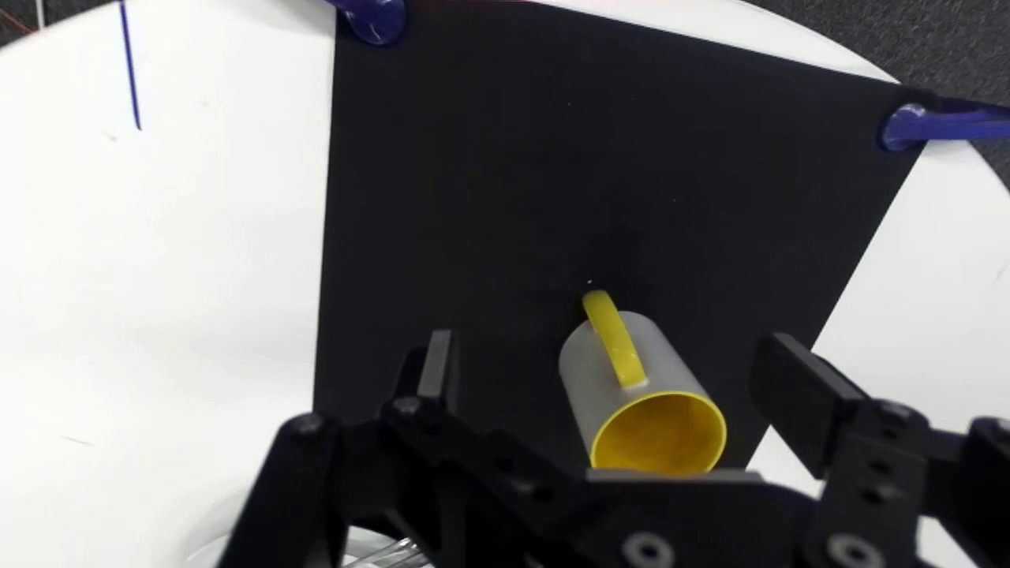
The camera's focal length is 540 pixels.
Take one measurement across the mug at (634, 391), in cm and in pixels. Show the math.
True size ≈ 7.7 cm
Edge pixels: (580, 431), (680, 358)
Apparent size = √((680 - 580)² + (431 - 358)²) = 124 px
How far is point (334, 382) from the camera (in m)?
0.393
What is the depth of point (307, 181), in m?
0.326
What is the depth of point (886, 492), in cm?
8.1
